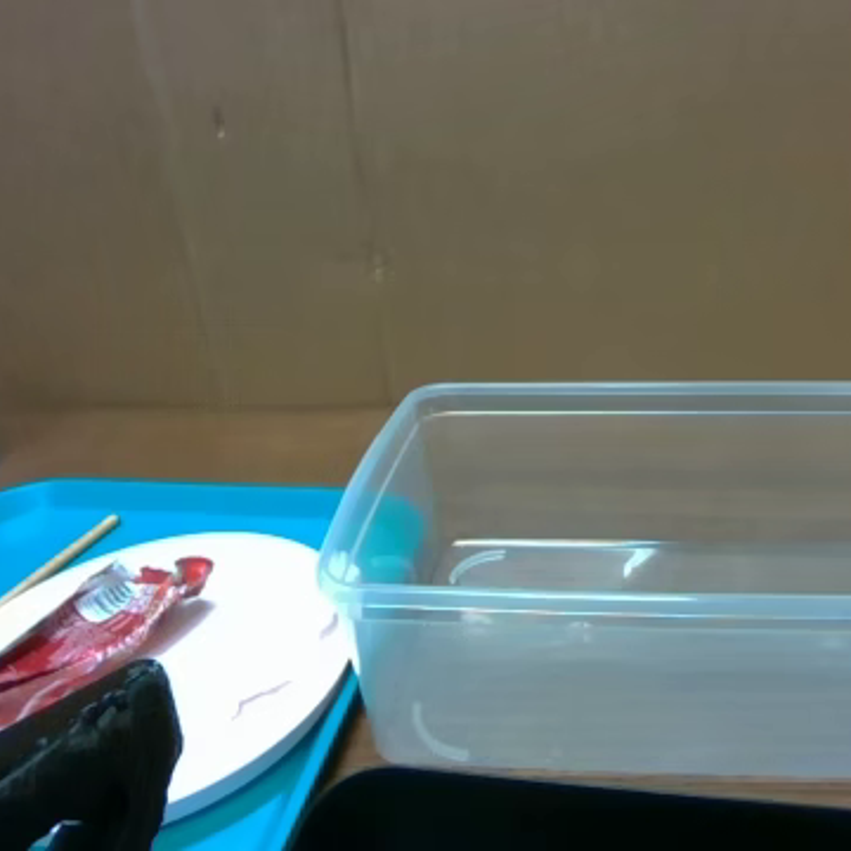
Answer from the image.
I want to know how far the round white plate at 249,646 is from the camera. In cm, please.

approx. 36.3 cm

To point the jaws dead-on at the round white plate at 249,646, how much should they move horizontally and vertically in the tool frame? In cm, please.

left: 13.9 cm / down: 17.7 cm

